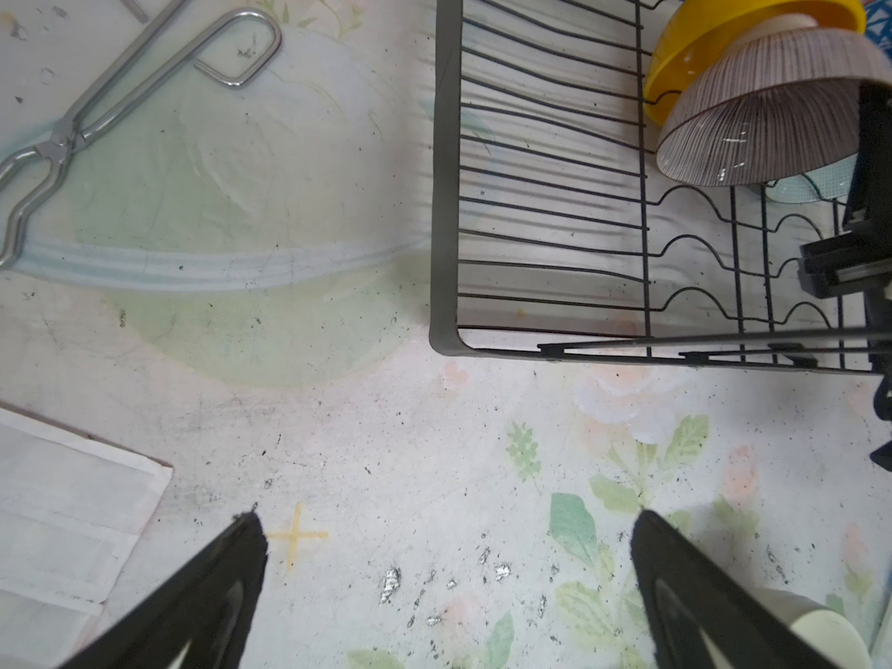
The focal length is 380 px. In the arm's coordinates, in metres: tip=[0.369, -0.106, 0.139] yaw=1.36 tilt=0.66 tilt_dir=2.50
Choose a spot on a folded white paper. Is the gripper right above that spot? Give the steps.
Folded white paper: at (16, 522)
Going straight down, the gripper lands at: (380, 447)
Offset right in the image ~ -0.155 m
Offset up in the image ~ -0.020 m
Image right, in the arm's axes = (cos(yaw), sin(yaw)) = (cos(1.36), sin(1.36)) = (0.209, 0.978)
Image up, in the arm's axes = (-sin(yaw), cos(yaw)) = (-0.978, 0.209)
Move = offset right * image right + offset up * image up = -0.155 * (0.209, 0.978) + (-0.020) * (-0.978, 0.209) = (-0.013, -0.156) m
Target = tip + move = (0.369, -0.106) + (-0.013, -0.156) = (0.356, -0.262) m
Length of the move = sqrt((-0.013)**2 + (-0.156)**2) = 0.157 m
Lined up (within 0.02 m)? 0.157 >= 0.02, so no
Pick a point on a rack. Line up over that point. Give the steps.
Rack: at (445, 174)
Going straight down, the gripper lands at: (380, 447)
Offset right in the image ~ 0.038 m
Offset up in the image ~ 0.155 m
Image right, in the arm's axes = (cos(yaw), sin(yaw)) = (cos(1.36), sin(1.36)) = (0.209, 0.978)
Image up, in the arm's axes = (-sin(yaw), cos(yaw)) = (-0.978, 0.209)
Move = offset right * image right + offset up * image up = 0.038 * (0.209, 0.978) + 0.155 * (-0.978, 0.209) = (-0.144, 0.070) m
Target = tip + move = (0.369, -0.106) + (-0.144, 0.070) = (0.225, -0.036) m
Length of the move = sqrt((-0.144)**2 + 0.070**2) = 0.160 m
Lined up to begin with (within 0.02 m)? 0.160 >= 0.02, so no
